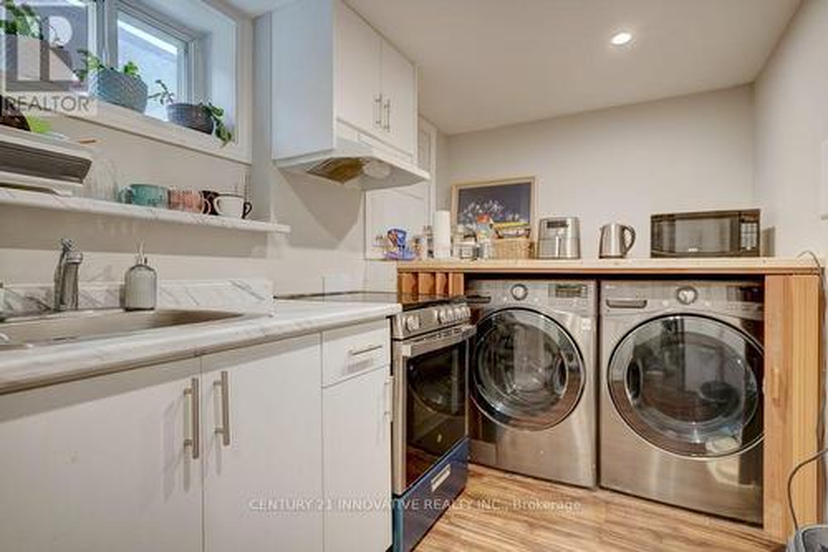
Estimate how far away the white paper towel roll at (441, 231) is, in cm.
257.4
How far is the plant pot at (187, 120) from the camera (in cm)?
159.1
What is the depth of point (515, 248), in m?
2.824
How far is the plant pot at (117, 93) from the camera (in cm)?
135.9
